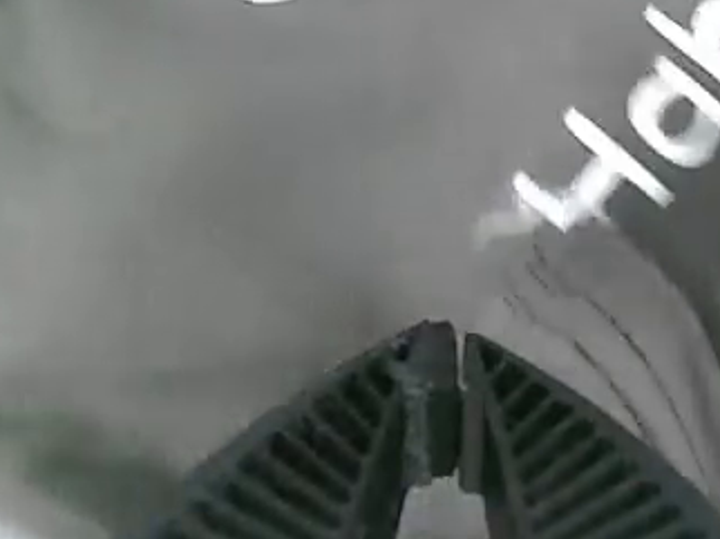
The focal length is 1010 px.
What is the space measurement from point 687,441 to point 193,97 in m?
0.102

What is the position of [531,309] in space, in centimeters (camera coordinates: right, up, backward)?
(2.9, -0.7, -17.0)

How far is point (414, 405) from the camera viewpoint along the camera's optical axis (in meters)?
0.120

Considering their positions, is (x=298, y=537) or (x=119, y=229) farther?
(x=119, y=229)

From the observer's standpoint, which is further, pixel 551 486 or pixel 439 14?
pixel 439 14

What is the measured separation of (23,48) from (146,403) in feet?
0.199

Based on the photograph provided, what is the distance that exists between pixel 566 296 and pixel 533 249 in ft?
0.033

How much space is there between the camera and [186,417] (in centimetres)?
17.9

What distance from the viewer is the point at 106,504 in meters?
0.182

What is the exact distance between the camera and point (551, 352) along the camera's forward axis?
17.2cm

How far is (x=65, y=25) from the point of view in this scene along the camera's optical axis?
163 millimetres

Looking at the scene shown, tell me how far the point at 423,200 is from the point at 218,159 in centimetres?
3.3

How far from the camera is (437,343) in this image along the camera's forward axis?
0.131 metres

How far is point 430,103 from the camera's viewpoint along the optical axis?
160mm

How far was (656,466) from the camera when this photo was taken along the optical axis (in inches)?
3.96

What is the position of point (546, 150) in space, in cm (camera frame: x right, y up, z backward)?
(3.0, 1.9, -16.1)

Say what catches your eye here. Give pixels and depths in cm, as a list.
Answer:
- black shirt (235,168): 16.7 cm
